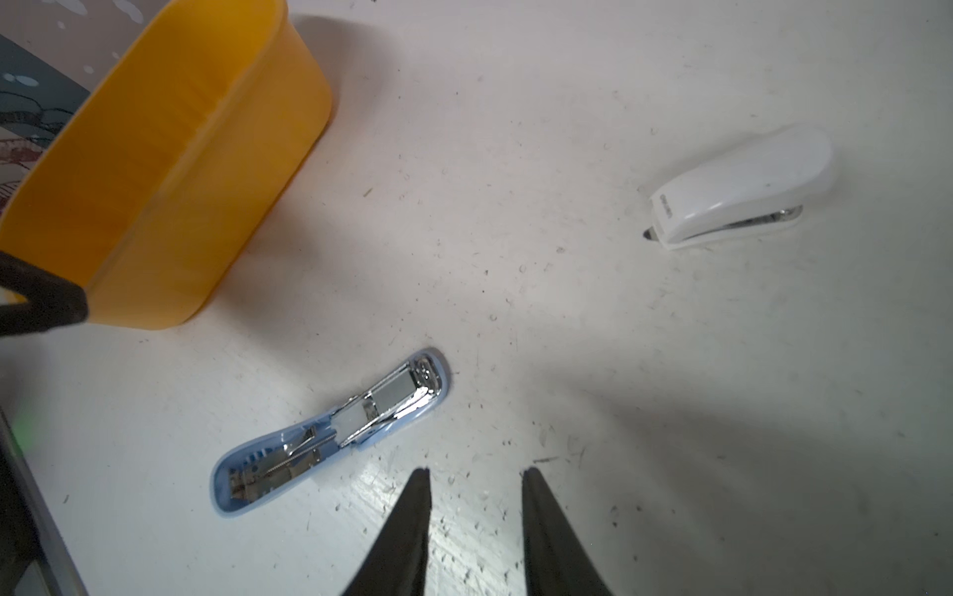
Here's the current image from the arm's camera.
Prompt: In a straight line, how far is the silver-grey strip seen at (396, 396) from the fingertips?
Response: The silver-grey strip seen at (396, 396) sits 8.7 centimetres from the gripper's fingertips.

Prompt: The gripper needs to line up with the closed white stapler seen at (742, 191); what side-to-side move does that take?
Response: I need to move sideways to line up with the closed white stapler seen at (742, 191), and the move is 10.4 centimetres right.

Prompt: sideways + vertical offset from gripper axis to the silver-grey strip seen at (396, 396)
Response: Aligning the claw with the silver-grey strip seen at (396, 396) in the tool frame takes 3.9 centimetres left and 3.4 centimetres down.

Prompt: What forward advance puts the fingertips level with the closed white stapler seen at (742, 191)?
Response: The remaining forward travel before the fingers are even with the closed white stapler seen at (742, 191) is 6.8 centimetres.

